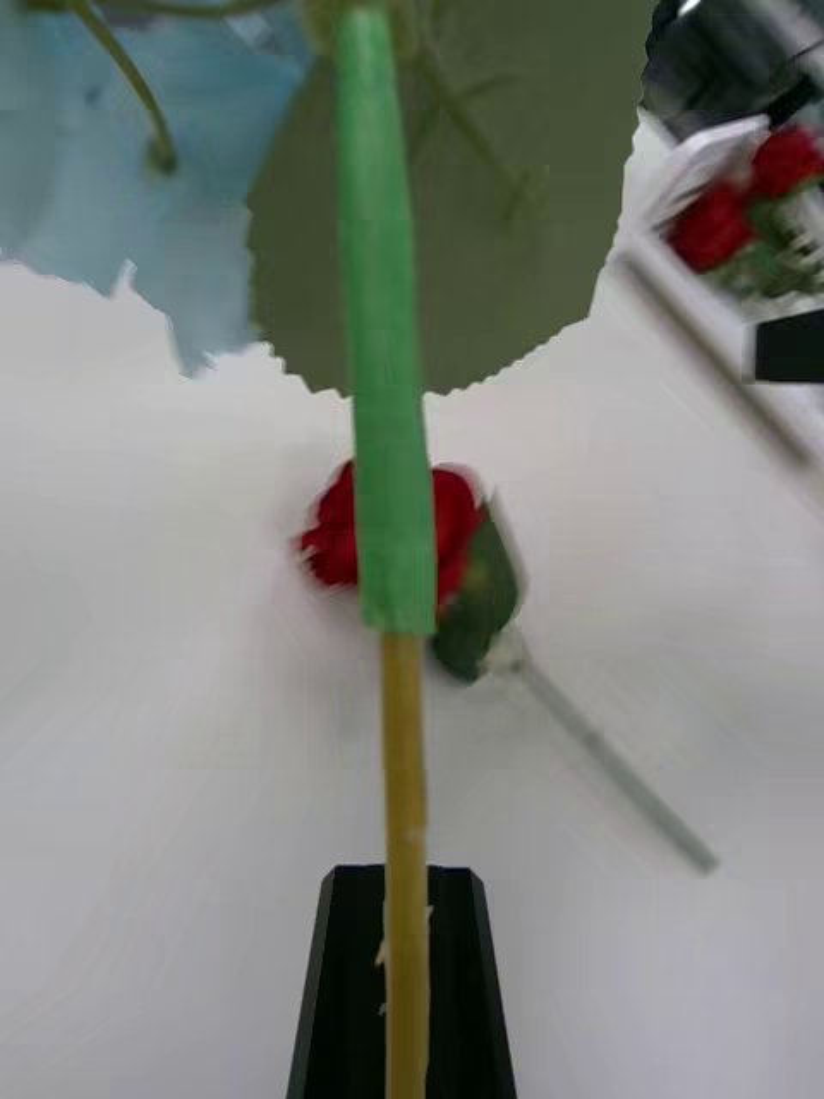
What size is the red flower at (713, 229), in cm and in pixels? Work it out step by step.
Real size ≈ 8.9 cm
Edges: (682, 256), (743, 204)
Size in pixels = √((743 - 682)² + (256 - 204)²) = 80 px
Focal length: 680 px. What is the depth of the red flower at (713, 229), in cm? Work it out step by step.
Distance from the camera = focal length × real size / size in pixels = 680 × 8.9 / 80 = 75.7 cm
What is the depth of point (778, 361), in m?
0.230
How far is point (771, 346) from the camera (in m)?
0.229
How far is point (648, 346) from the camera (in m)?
0.652
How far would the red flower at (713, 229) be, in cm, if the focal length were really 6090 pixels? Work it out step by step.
Distance from the camera = focal length × real size / size in pixels = 6090 × 8.9 / 80 = 677.5 cm
